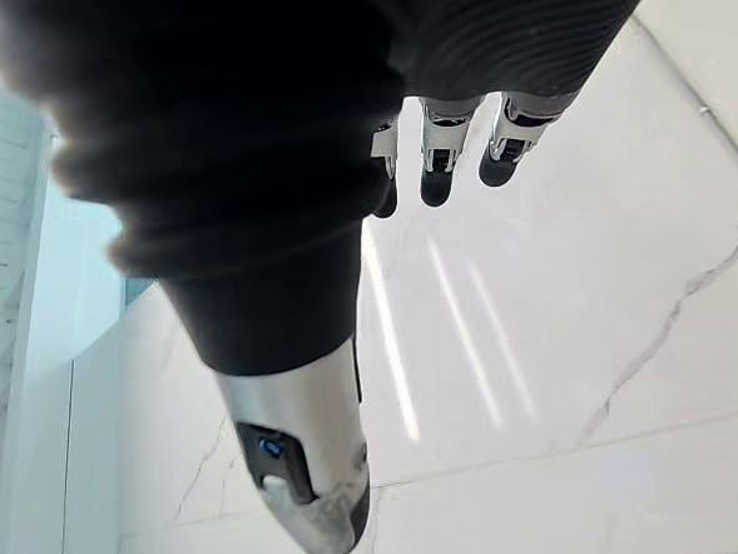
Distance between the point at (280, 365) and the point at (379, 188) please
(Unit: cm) approximately 3.4 cm
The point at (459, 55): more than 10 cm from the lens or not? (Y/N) N
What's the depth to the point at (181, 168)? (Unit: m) approximately 0.048 m
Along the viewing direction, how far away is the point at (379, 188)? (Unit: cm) approximately 6.5 cm
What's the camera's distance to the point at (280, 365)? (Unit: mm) approximately 62 mm
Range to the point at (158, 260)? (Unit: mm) approximately 56 mm
